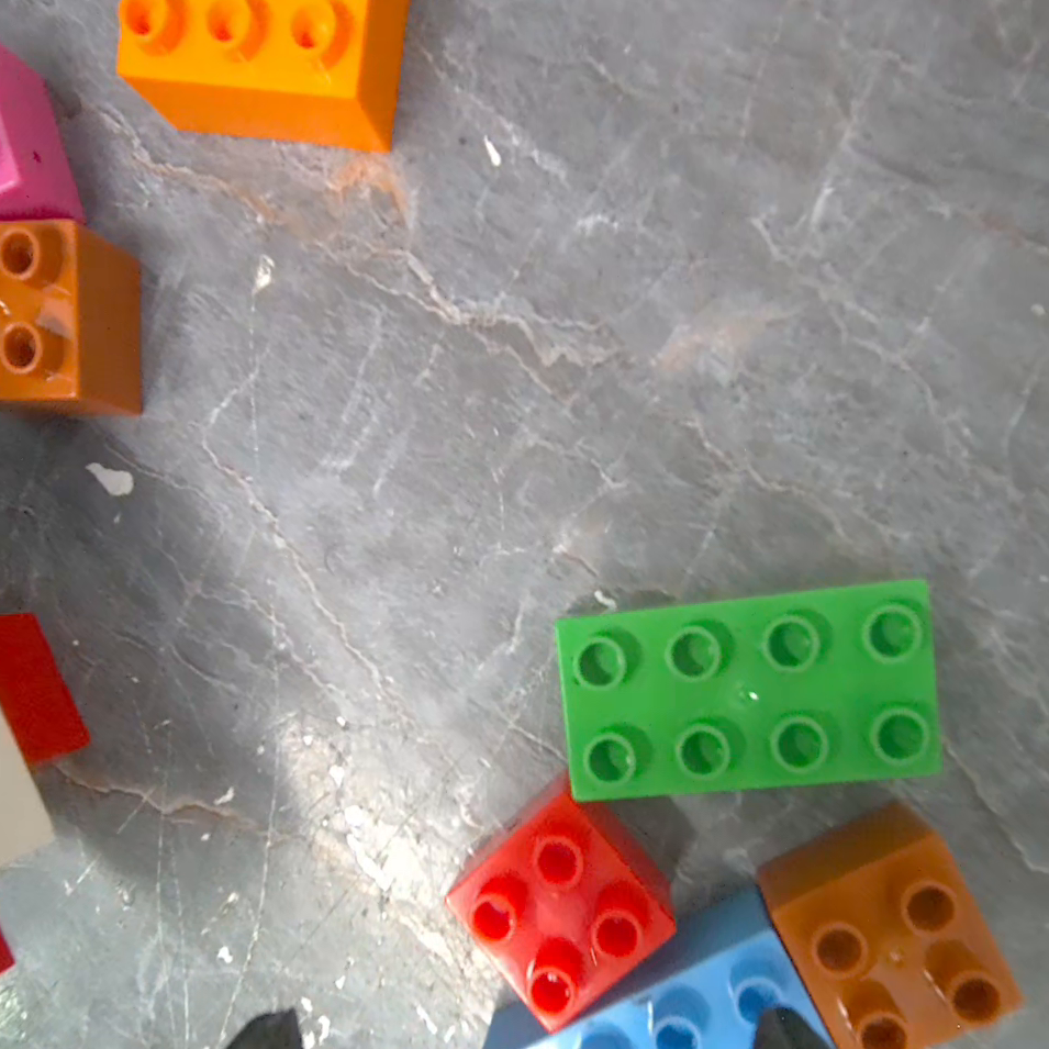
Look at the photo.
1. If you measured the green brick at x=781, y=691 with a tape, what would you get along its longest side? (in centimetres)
6.3
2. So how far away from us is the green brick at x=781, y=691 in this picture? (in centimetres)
12.8
